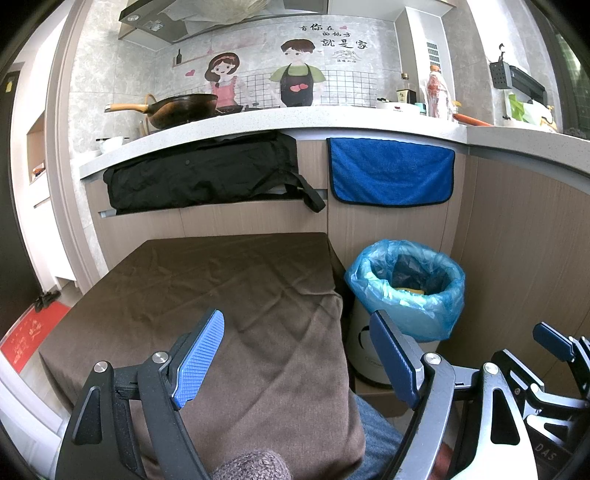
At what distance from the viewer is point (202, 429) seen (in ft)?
0.55

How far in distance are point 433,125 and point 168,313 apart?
72.0cm

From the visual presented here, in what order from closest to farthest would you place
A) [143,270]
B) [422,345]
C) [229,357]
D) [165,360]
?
1. [165,360]
2. [229,357]
3. [422,345]
4. [143,270]

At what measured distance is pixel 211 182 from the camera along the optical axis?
1.837 ft

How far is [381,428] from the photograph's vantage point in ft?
0.69

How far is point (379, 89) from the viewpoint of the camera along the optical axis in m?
0.87

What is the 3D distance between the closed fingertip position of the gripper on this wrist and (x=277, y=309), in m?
0.23

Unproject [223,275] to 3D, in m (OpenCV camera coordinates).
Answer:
(-0.147, 0.054, 0.446)

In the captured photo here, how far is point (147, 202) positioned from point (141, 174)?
0.309 feet

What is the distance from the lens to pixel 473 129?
0.40m

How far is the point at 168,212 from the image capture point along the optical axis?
0.62 metres

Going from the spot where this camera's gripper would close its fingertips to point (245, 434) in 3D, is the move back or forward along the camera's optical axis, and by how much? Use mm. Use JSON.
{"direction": "forward", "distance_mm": 39}

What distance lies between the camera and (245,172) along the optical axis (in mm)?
556

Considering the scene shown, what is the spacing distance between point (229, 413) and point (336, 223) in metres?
0.52

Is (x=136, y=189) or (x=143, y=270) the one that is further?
(x=136, y=189)

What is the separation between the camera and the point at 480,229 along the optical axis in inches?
18.07

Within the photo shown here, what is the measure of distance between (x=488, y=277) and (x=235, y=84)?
51.28 inches

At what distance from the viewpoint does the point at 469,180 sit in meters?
0.49

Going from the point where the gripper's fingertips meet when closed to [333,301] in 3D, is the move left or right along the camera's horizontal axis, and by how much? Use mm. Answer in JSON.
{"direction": "right", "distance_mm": 61}

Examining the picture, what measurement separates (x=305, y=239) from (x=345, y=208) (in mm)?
135

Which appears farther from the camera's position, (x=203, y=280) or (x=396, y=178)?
(x=396, y=178)

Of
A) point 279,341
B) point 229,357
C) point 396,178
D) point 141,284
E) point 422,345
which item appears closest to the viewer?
point 229,357

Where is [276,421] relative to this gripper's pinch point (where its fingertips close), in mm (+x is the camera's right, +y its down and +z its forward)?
(-20, 144, 55)

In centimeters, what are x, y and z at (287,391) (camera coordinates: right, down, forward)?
(-1.0, 16.1, 22.0)

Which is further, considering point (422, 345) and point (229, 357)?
point (422, 345)

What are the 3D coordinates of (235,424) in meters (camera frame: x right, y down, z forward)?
(-0.063, 0.185, 0.180)

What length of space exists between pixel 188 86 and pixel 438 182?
49.71 inches
